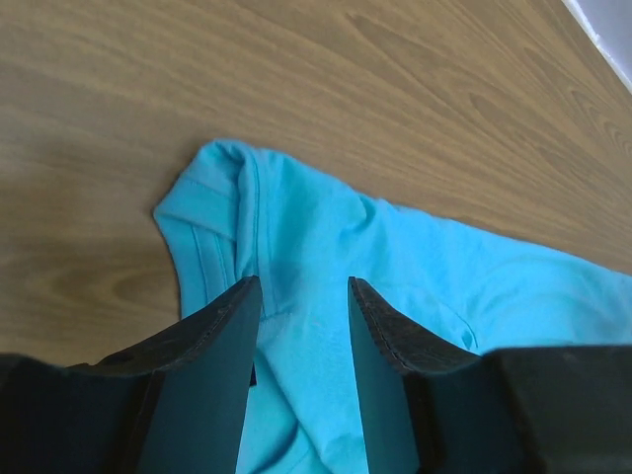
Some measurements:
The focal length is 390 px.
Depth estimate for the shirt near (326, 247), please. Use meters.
0.204 m
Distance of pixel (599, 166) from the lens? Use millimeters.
443 mm
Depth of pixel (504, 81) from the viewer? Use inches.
12.4 in
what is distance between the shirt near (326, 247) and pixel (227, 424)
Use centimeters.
11.7 cm
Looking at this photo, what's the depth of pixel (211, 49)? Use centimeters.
17.7 cm
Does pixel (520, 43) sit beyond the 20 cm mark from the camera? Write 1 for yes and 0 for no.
1
